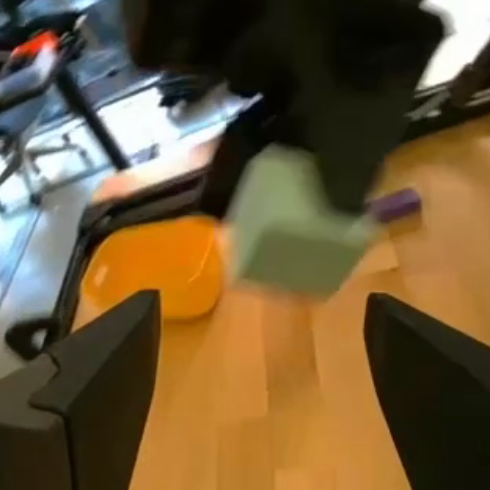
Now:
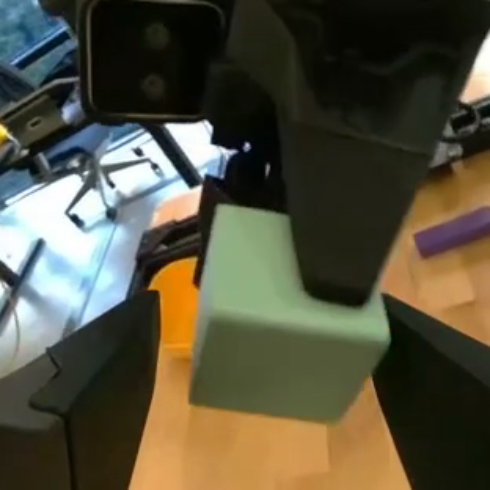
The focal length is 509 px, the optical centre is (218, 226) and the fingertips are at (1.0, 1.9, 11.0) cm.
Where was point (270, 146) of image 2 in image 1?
[280, 103]
